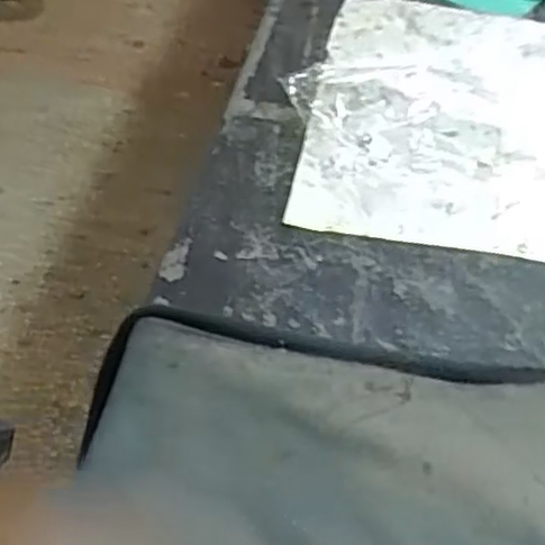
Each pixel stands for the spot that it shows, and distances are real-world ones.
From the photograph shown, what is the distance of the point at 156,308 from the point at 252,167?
5.49 inches

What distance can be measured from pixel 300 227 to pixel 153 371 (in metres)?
0.141

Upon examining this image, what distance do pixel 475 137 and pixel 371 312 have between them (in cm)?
19.4

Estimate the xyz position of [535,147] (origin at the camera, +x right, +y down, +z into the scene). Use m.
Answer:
(0.182, -0.084, 0.528)

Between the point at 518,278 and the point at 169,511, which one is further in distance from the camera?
the point at 518,278

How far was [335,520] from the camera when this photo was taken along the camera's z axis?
0.322m

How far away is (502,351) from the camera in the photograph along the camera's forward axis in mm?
399

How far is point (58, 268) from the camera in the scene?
142.7 cm

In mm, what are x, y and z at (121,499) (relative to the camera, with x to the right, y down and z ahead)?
(-72, 107, 338)

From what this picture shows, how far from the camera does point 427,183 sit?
498mm

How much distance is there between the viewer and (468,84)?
602 mm

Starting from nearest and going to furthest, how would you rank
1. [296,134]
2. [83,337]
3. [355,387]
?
[355,387] < [296,134] < [83,337]

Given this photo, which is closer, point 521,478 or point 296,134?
point 521,478

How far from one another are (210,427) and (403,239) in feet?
0.600

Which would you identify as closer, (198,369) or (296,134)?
(198,369)

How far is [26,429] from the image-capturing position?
3.846ft

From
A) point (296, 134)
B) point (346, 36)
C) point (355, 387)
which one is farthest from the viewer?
point (346, 36)

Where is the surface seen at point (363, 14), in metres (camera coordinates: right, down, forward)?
(0.076, -0.211, 0.659)

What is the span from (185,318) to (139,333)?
0.026 metres

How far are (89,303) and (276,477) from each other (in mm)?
1078

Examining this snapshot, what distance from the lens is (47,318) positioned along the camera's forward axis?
1337 millimetres

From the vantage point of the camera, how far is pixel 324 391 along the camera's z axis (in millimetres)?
370

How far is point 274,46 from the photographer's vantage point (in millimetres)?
642
